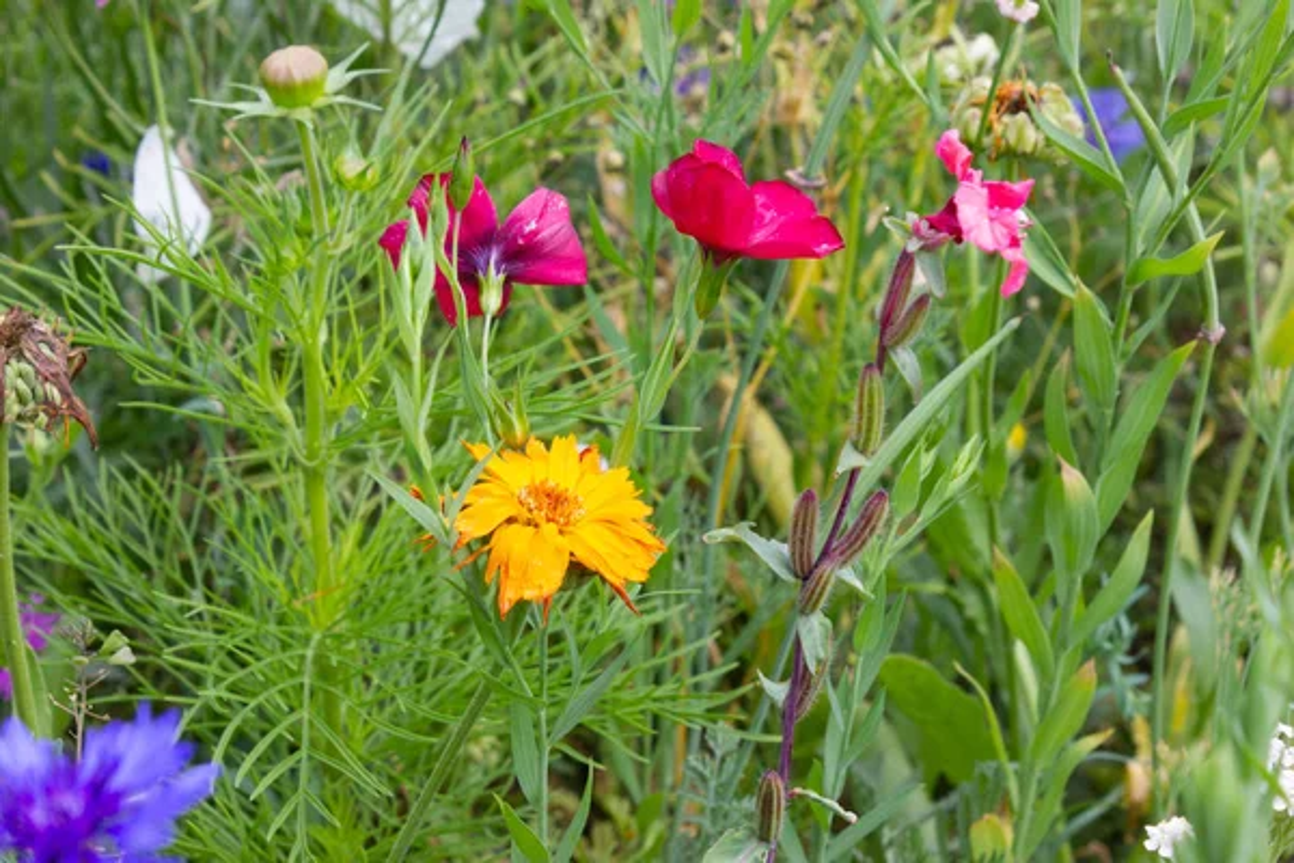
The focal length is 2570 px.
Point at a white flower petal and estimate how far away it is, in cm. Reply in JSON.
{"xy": [167, 197], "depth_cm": 59.1}
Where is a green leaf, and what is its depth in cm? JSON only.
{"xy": [1135, 434], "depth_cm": 50.4}
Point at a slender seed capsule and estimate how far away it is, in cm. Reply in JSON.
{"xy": [868, 411], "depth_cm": 42.1}
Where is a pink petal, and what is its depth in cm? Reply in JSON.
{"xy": [788, 225], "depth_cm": 42.4}
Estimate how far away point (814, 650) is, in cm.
42.2
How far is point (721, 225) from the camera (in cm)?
42.0
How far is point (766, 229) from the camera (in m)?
0.423
